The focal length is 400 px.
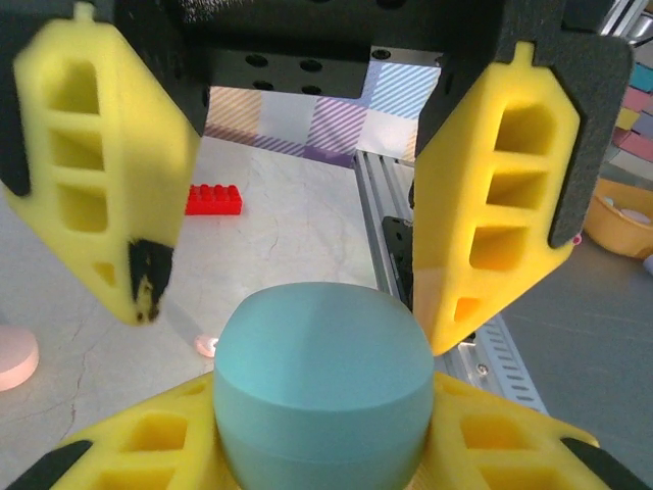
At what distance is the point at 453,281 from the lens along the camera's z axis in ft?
0.272

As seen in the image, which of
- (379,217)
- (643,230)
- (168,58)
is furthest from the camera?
(643,230)

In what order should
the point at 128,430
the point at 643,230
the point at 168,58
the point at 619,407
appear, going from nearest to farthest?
the point at 128,430 < the point at 168,58 < the point at 619,407 < the point at 643,230

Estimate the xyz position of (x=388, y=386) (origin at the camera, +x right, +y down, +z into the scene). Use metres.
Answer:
(0.010, 0.021, 0.059)

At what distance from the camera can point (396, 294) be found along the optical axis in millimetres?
432

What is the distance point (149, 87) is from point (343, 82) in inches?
2.32

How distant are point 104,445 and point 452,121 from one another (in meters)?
0.090

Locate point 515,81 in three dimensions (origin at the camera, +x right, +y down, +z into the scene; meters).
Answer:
(0.035, -0.030, 0.072)

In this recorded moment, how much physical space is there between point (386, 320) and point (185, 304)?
307 mm

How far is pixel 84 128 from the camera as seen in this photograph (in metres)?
0.075

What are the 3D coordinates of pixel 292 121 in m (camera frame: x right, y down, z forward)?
(-0.048, -0.212, 0.682)

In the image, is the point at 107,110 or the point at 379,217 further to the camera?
the point at 379,217

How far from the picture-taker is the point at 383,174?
2.180ft

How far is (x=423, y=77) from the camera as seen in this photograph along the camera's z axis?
0.643m

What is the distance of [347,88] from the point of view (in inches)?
4.95

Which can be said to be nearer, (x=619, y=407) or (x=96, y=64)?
(x=96, y=64)

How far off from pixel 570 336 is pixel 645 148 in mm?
491

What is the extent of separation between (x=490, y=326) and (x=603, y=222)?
1.203ft

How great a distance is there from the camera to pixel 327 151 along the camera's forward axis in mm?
717

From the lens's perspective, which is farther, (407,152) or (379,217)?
(407,152)

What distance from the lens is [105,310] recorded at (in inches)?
12.75

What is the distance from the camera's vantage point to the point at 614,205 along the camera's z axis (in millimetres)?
733

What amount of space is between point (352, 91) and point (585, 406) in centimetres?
40.3
